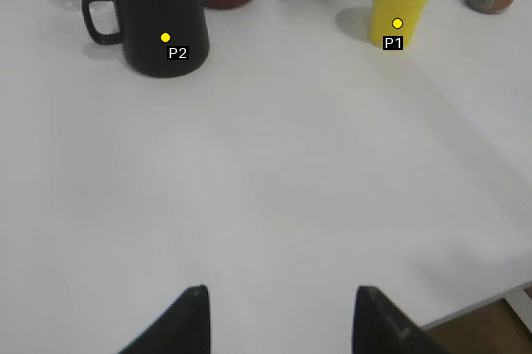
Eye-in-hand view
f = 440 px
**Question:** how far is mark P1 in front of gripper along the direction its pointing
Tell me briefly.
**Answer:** About 0.395 m along the axis.

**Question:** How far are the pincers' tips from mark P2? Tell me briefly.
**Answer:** My estimate: 0.371 m.

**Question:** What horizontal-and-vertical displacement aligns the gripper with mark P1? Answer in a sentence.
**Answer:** I'd say 0.126 m to the right and 0.078 m up.

